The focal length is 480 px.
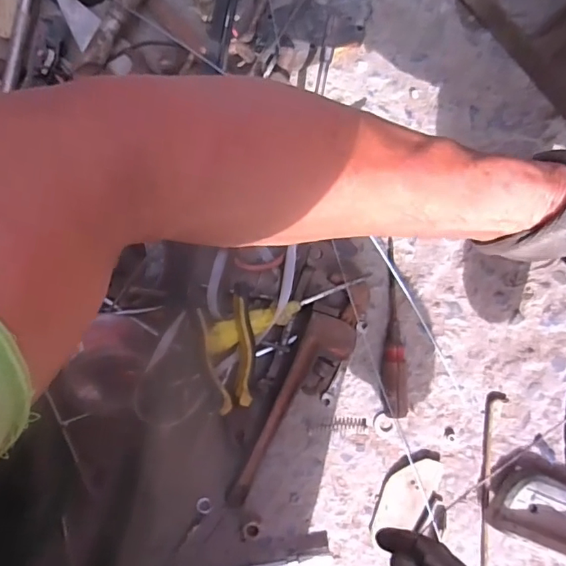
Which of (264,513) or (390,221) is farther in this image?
(264,513)

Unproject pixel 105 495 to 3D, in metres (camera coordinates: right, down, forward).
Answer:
(-0.200, 0.241, 0.531)

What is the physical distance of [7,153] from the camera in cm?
17.3

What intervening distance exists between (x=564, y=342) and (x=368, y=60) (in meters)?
0.403

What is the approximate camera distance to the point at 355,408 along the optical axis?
550 mm

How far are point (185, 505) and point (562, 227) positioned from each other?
17.97 inches

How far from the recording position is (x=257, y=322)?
1.669 ft

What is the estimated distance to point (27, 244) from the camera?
0.151m

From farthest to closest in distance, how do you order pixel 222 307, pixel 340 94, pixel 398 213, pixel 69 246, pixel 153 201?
pixel 340 94
pixel 222 307
pixel 398 213
pixel 153 201
pixel 69 246

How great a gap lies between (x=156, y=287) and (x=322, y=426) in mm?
242

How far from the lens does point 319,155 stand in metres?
0.235

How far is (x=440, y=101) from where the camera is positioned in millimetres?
589

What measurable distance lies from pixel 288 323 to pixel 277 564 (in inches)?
10.88

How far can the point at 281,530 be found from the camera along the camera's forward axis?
0.534 metres

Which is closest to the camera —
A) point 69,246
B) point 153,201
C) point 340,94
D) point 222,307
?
point 69,246

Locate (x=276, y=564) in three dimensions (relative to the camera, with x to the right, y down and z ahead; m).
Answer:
(-0.007, 0.322, 0.532)

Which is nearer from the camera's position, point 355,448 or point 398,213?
point 398,213

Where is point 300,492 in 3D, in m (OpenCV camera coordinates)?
(0.019, 0.241, 0.540)

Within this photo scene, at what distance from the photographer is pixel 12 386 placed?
0.136m

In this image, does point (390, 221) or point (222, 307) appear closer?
point (390, 221)

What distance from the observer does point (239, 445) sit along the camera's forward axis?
52.0 cm

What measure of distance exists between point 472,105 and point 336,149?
0.423 metres

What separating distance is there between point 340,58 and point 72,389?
0.467 m
